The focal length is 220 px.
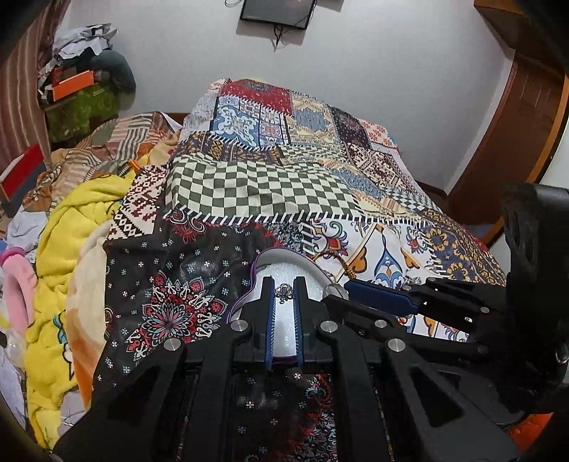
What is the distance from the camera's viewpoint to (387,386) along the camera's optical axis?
0.06 metres

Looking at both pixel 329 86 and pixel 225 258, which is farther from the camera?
pixel 329 86

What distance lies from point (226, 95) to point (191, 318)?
0.60 metres

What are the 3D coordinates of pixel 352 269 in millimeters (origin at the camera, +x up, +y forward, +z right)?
(-45, 236, 75)

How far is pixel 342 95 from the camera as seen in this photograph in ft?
4.19

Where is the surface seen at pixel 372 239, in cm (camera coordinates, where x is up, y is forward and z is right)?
(-1.2, 25.1, 10.6)

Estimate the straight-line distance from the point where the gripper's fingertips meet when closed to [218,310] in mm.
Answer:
73

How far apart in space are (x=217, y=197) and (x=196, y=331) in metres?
0.16

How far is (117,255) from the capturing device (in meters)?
0.18

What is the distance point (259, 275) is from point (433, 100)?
1.93 m

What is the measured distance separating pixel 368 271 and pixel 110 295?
0.28 m

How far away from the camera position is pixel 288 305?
16.7 cm

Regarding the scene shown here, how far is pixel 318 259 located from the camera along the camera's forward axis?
237 mm

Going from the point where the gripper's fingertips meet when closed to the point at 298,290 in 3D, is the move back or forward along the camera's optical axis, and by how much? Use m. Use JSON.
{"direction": "back", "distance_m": 0.020}

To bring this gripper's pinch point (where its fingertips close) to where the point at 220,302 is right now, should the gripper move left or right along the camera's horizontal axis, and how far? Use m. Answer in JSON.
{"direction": "left", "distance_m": 0.054}

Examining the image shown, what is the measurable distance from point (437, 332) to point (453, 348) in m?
0.17

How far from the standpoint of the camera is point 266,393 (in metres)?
0.13

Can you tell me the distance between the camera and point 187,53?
942 millimetres

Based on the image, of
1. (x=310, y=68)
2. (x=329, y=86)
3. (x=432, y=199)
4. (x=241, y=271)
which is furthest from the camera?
(x=432, y=199)

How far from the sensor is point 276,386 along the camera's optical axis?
134mm

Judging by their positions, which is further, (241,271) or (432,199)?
(432,199)

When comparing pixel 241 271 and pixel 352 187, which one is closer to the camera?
pixel 241 271

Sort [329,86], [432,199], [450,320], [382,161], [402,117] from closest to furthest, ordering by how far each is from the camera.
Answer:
1. [450,320]
2. [382,161]
3. [329,86]
4. [402,117]
5. [432,199]

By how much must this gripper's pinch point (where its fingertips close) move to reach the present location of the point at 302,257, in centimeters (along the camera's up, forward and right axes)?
(1.0, 6.5, 1.6)

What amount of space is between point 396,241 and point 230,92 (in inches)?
23.54

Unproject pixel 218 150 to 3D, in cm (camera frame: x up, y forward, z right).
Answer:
(16.8, 43.4, -14.4)

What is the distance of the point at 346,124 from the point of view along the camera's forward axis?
27.13 inches
